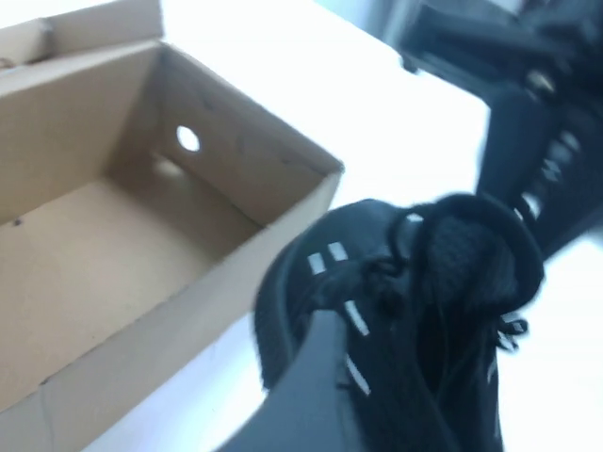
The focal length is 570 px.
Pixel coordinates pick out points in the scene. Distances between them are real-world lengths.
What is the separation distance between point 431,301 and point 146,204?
0.407 meters

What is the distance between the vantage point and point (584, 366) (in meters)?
0.534

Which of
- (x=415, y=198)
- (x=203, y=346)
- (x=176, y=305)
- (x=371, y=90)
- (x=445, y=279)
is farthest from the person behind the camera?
(x=371, y=90)

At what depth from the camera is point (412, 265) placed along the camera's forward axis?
0.540 ft

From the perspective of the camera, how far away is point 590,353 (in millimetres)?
547

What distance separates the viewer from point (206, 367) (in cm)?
44.5

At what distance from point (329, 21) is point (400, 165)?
1.091 ft

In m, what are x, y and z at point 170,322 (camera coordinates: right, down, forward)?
(-0.078, 0.051, 0.350)

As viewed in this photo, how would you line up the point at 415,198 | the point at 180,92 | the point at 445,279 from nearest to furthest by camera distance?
the point at 445,279 < the point at 180,92 < the point at 415,198

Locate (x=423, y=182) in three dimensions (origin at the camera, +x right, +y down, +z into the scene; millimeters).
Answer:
(147, -67, 674)

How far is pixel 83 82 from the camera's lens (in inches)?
18.21

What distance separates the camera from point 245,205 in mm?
546

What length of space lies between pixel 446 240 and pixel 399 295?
20 mm

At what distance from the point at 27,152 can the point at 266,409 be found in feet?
1.448

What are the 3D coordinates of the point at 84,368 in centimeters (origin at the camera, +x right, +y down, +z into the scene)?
(-11.0, 6.7, 29.7)

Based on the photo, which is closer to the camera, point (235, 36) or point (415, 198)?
point (415, 198)

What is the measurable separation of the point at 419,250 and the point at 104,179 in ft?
1.431

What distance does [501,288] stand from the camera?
16.4 centimetres

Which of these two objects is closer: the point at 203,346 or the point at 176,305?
the point at 176,305

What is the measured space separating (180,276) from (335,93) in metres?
0.384

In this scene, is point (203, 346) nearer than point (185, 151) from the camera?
Yes

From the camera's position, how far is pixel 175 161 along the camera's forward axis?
57.4 cm

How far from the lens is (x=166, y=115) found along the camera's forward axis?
0.550 metres
